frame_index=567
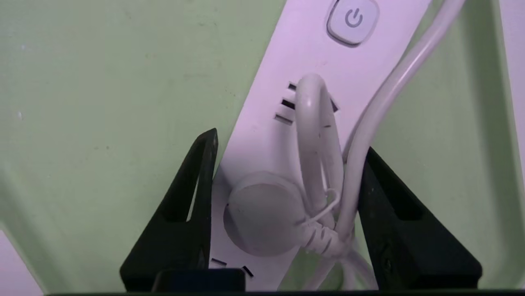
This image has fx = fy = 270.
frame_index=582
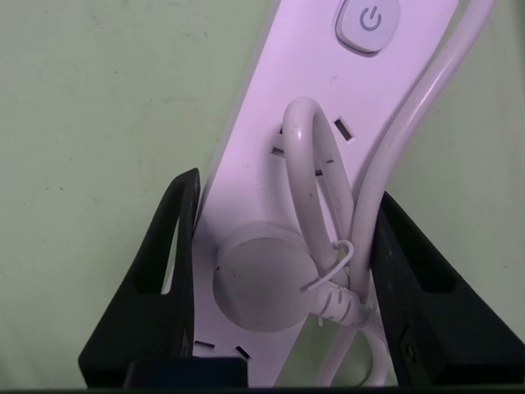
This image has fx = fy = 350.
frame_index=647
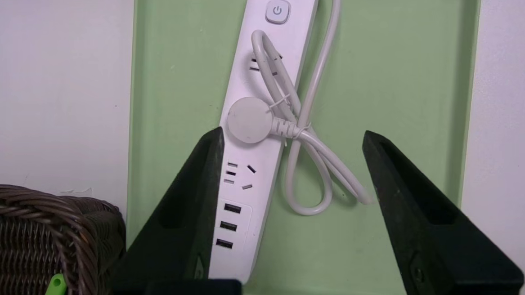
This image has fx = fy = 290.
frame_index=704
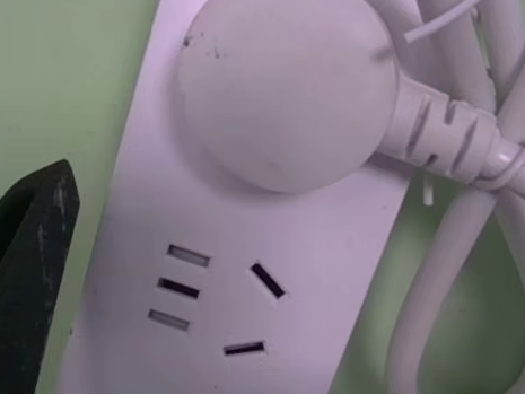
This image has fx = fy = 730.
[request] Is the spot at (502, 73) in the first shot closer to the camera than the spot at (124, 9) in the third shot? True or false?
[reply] true
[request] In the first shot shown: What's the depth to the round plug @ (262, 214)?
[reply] roughly 10.7 centimetres
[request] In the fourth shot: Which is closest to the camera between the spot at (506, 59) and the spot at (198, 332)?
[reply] the spot at (506, 59)
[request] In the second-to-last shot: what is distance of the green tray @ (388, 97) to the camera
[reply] roughly 22.9 centimetres
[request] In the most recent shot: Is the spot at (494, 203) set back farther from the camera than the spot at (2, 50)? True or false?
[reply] false
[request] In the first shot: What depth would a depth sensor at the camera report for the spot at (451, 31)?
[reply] roughly 11.9 centimetres
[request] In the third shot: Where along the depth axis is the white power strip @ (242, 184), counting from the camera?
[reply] roughly 21.4 centimetres
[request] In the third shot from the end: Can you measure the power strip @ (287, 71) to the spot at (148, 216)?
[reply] roughly 8.1 centimetres
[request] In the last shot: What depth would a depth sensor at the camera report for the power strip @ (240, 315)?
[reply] roughly 13.0 centimetres
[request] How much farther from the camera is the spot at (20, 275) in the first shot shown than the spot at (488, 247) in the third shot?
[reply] 9.5 centimetres
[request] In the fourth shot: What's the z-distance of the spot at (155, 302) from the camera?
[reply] roughly 13.2 centimetres
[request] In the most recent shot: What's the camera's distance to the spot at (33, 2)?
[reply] roughly 15.2 centimetres
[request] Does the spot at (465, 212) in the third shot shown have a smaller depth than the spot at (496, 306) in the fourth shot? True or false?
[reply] false
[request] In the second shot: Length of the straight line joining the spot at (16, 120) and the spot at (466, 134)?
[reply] roughly 17.6 centimetres
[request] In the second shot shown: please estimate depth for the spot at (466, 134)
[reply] roughly 13.5 centimetres
